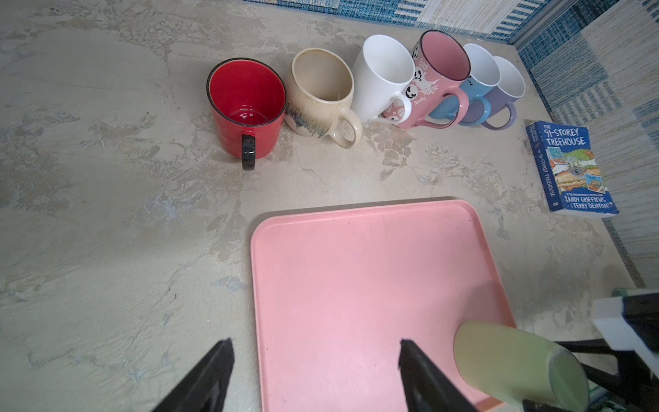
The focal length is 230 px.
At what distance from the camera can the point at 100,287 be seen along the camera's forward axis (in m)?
0.24

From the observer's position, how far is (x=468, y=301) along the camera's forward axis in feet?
1.16

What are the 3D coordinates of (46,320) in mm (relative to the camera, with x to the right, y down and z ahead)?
(-262, 112, 223)

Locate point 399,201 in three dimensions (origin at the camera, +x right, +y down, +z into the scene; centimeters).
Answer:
(13.7, 0.4, 37.8)

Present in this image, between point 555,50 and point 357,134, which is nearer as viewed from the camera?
point 357,134

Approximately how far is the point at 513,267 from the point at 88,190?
63.5 centimetres

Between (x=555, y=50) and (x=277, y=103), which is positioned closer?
(x=277, y=103)

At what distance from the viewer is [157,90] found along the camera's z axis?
0.32m

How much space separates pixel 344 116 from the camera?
0.30m

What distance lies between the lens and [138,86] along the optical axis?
0.32 metres

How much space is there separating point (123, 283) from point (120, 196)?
0.308ft

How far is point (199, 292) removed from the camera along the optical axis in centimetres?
26.5

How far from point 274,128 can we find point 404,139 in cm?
26.2

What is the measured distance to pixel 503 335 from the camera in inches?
11.28

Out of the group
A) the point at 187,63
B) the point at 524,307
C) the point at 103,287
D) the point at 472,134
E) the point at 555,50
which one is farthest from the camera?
the point at 555,50

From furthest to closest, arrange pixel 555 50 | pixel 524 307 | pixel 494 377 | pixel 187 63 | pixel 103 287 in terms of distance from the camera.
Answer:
pixel 555 50 > pixel 524 307 > pixel 187 63 > pixel 494 377 > pixel 103 287

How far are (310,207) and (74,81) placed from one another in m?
0.34

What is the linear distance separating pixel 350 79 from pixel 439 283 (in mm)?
306

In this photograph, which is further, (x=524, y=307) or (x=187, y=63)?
(x=524, y=307)

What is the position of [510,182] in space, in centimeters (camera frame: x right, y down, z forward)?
(39.4, -3.0, 46.5)

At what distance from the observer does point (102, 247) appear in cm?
25.3

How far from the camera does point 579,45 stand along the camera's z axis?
0.56 m

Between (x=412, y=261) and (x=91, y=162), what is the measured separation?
440mm
